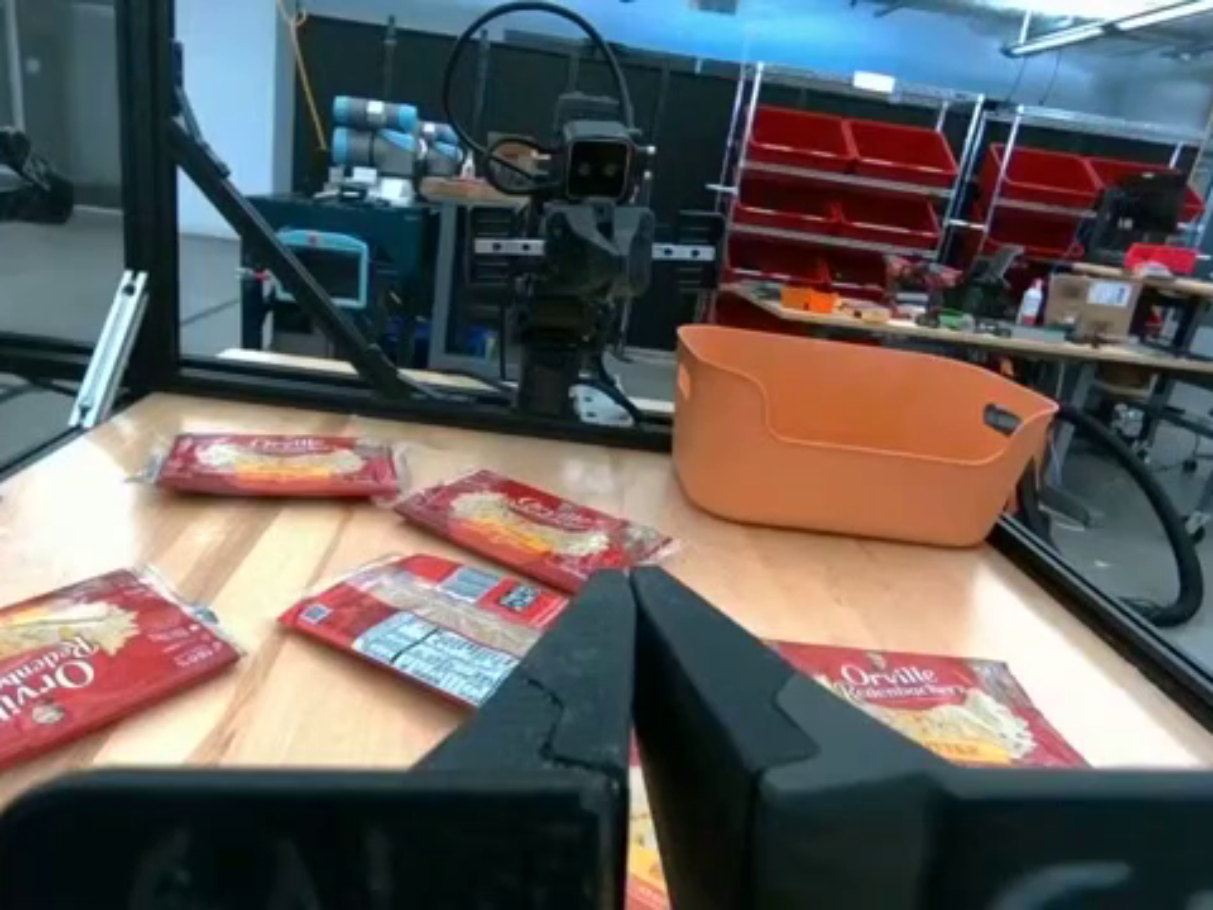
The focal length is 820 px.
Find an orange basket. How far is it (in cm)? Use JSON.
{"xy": [868, 425], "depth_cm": 73.3}
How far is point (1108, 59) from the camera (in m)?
4.13
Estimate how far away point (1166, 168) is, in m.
3.82
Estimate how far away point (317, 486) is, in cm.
54.7
